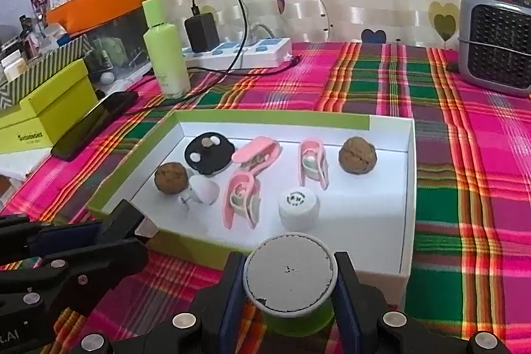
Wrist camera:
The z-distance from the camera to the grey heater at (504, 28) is 10.5 inches.
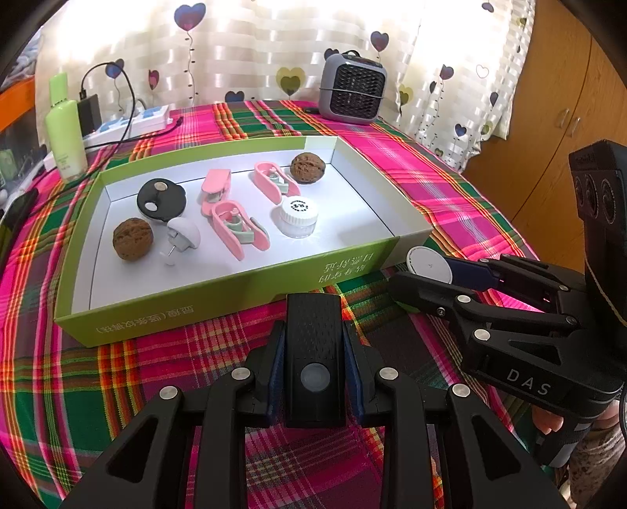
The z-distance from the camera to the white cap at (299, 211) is 6.4 inches.
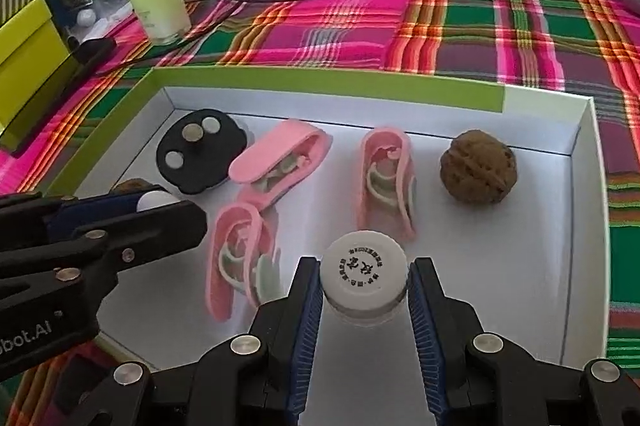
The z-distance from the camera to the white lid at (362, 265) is 4.5 inches.
